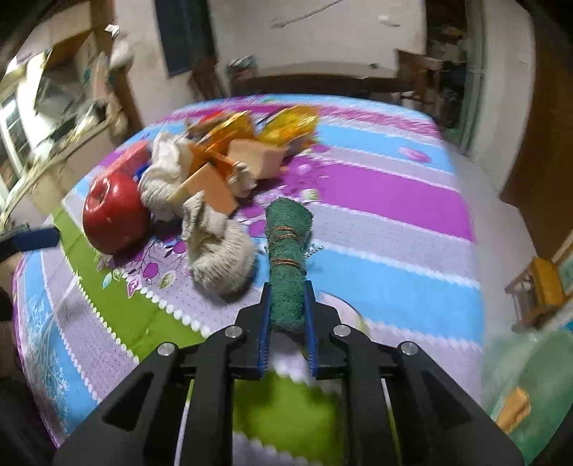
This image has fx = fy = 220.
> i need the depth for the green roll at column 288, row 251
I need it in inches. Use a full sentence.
The camera sees the green roll at column 288, row 251 at a depth of 4.7 inches.
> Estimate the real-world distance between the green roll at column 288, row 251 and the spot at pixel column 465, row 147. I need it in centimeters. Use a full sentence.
In the real scene, the green roll at column 288, row 251 and the spot at pixel column 465, row 147 are separated by 246.3 centimeters, point to point.
